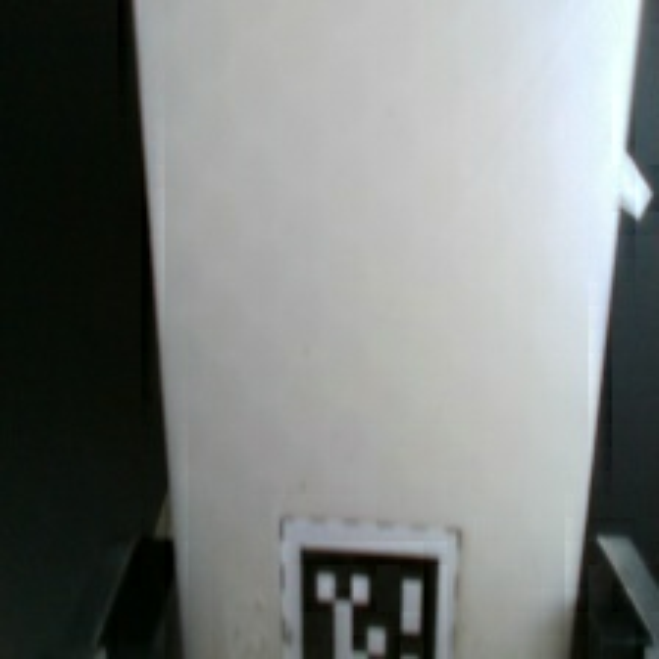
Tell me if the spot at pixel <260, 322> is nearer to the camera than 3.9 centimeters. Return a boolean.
False
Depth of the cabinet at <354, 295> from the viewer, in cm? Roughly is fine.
6 centimeters from the camera.
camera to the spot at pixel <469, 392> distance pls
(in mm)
Roughly 65 millimeters.
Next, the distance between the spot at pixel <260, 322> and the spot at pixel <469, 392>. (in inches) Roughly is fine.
About 1 inch apart.
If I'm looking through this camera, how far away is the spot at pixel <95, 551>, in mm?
Estimated at 264 millimeters.
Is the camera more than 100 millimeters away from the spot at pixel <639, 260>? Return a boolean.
True
